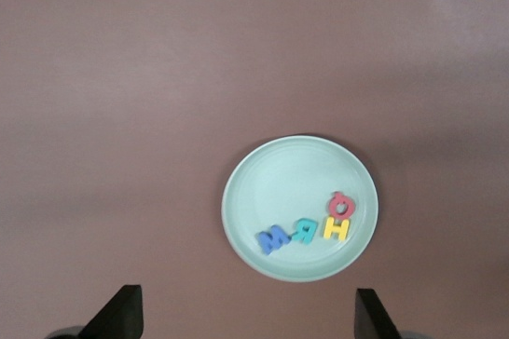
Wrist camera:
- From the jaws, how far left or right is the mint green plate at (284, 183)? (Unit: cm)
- Right: 2.6 centimetres.
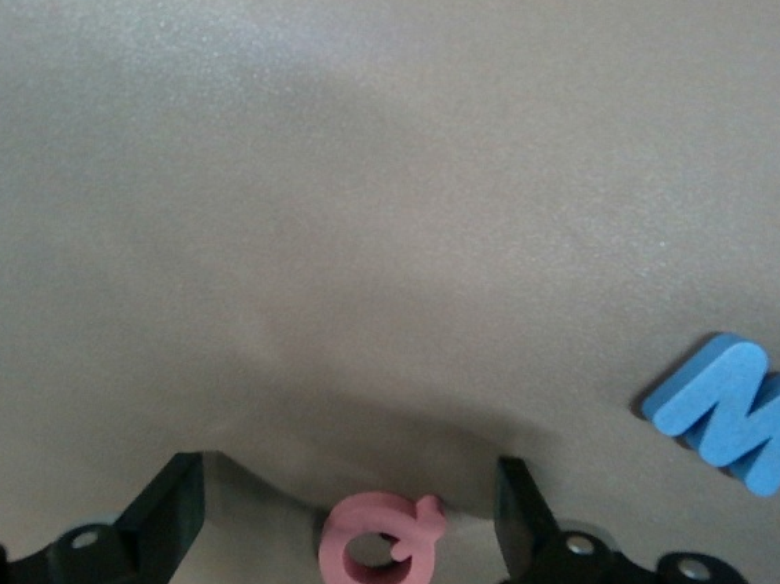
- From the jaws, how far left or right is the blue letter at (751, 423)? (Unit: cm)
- Right: 10.3 centimetres.
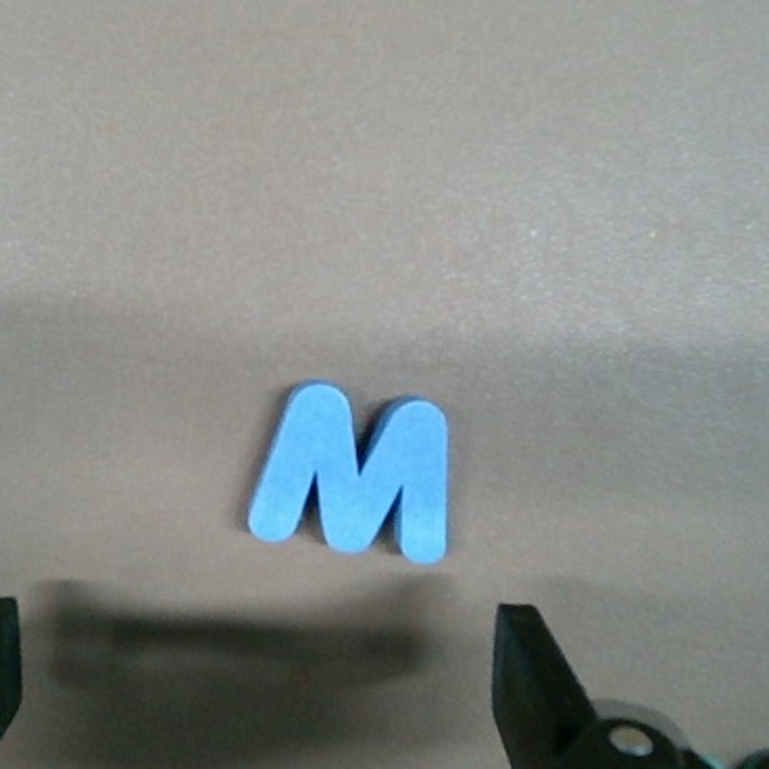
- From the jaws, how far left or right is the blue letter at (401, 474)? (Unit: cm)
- Right: 2.8 centimetres.
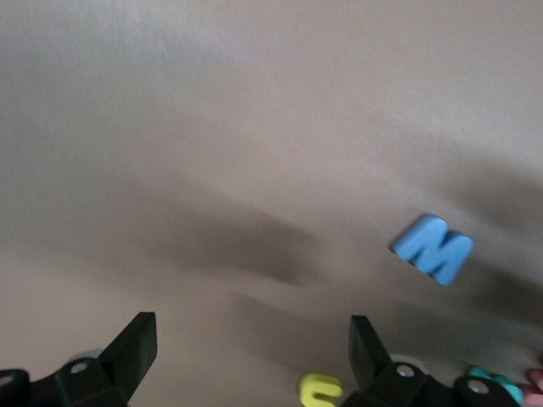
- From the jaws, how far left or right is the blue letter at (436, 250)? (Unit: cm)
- Right: 10.3 centimetres.
